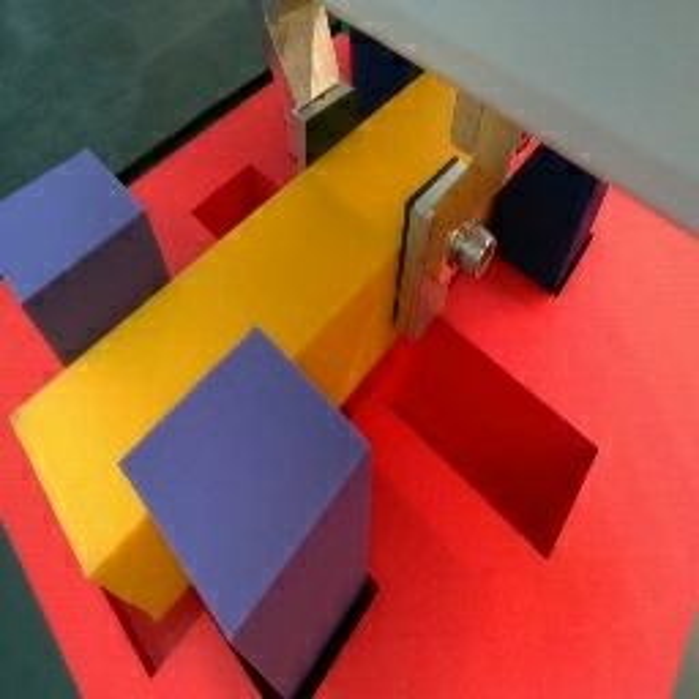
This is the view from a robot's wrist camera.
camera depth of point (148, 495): 0.067 metres
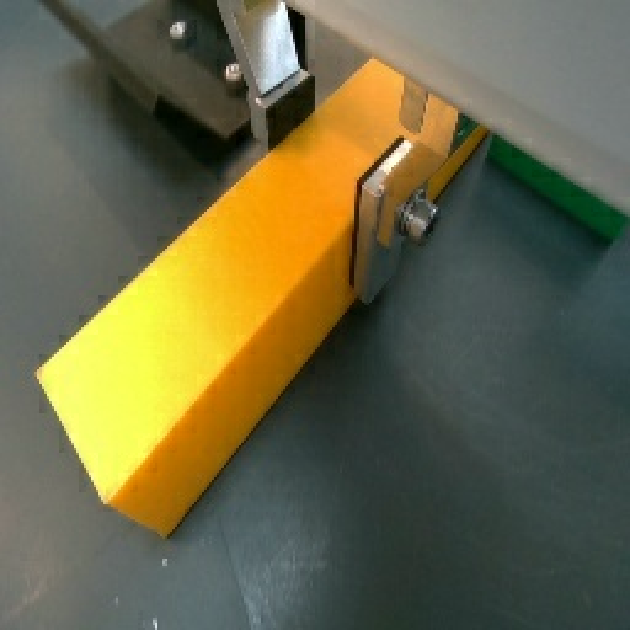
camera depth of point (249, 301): 0.105 metres
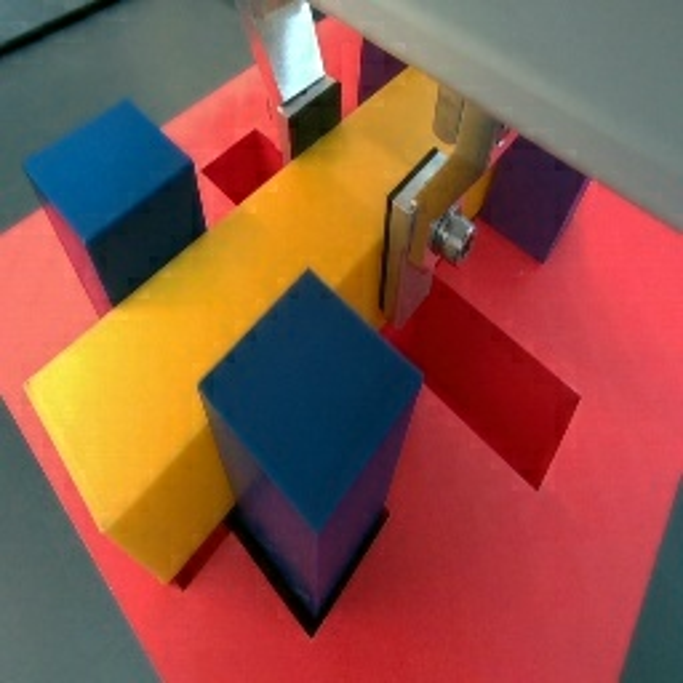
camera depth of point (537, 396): 0.154 metres
